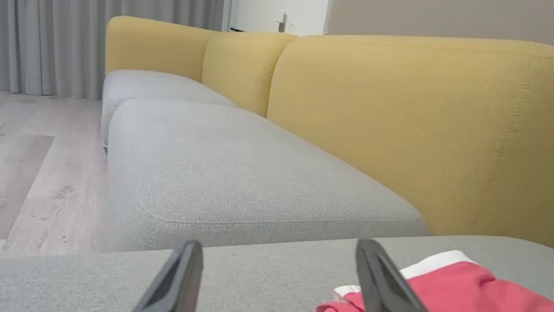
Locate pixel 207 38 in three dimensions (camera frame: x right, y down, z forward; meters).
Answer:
(-0.452, -0.757, 2.720)

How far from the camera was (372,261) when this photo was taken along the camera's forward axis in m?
0.093

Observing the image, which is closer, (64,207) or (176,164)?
(176,164)

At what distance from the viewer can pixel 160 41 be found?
268.6cm

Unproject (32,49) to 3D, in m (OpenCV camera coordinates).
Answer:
(-1.881, -0.814, 3.146)

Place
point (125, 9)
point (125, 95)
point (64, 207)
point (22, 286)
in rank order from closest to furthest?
point (22, 286) < point (64, 207) < point (125, 95) < point (125, 9)

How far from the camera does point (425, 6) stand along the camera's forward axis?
1.374 m

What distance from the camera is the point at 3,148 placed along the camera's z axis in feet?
5.859

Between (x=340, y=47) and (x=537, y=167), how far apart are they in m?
0.707

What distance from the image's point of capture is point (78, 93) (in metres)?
3.363

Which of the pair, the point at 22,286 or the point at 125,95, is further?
the point at 125,95

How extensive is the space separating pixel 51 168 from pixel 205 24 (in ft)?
7.629

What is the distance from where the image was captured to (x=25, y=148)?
1835mm

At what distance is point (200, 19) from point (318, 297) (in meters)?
3.568

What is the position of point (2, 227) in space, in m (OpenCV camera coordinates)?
(-0.789, 0.203, 1.091)

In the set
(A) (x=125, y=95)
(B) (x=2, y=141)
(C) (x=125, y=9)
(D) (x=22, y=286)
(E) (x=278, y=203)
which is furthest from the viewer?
(C) (x=125, y=9)

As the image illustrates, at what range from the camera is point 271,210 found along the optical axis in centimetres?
63.5

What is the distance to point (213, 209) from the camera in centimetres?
59.9

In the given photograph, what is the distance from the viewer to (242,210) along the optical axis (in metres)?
0.616

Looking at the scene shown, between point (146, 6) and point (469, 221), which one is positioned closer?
point (469, 221)

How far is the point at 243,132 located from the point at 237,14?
2424 millimetres

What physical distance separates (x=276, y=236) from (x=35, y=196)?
1090 millimetres

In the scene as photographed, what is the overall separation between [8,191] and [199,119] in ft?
2.487
